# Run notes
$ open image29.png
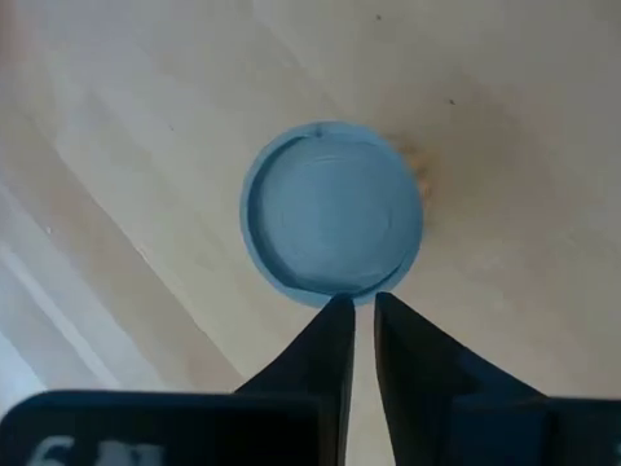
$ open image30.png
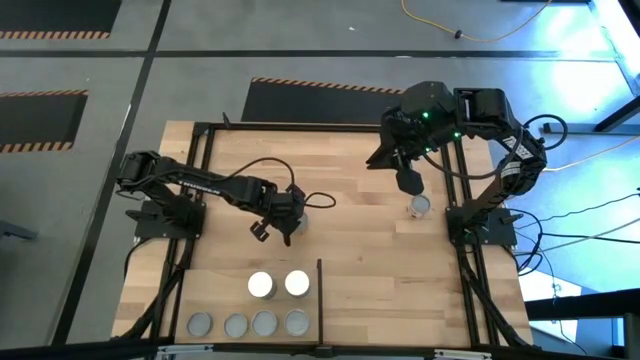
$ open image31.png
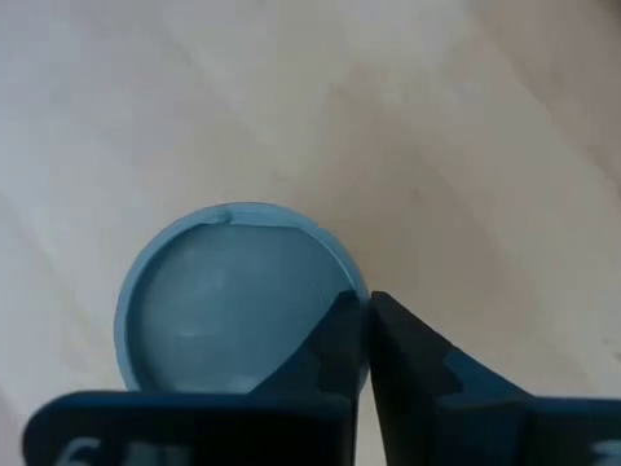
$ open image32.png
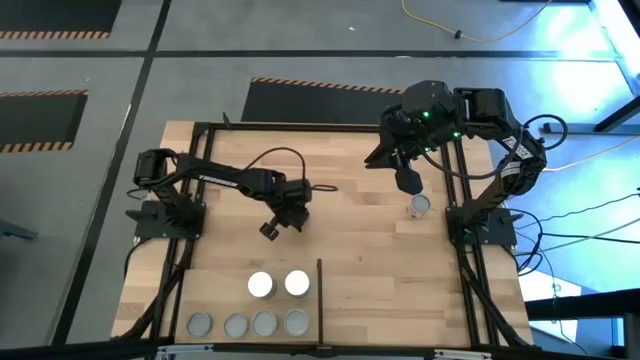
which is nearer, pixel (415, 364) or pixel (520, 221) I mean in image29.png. Pixel (415, 364)
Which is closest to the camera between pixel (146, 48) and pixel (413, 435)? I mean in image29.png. Pixel (413, 435)
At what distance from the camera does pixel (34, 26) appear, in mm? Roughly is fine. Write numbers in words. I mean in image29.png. Two hundred forty-one millimetres
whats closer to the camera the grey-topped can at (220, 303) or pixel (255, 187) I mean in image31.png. The grey-topped can at (220, 303)
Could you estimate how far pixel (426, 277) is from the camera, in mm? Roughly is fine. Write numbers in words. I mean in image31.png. One hundred fifty-one millimetres
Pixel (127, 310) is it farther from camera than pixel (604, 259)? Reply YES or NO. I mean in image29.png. YES
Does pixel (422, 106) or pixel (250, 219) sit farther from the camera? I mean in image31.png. Pixel (422, 106)
